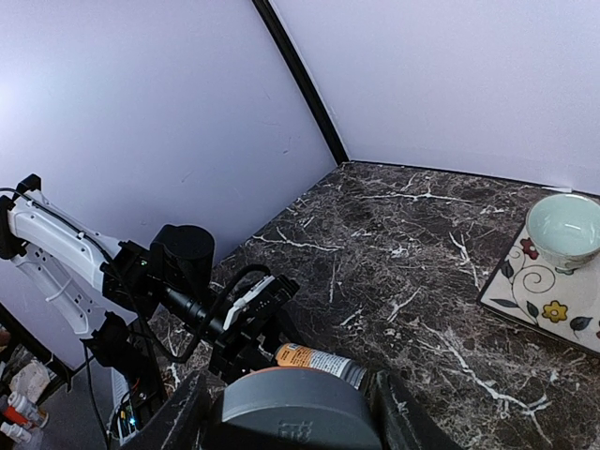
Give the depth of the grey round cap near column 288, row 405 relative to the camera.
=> 7 cm
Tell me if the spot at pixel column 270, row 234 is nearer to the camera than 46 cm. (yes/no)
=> No
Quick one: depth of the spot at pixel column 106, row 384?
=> 58 cm
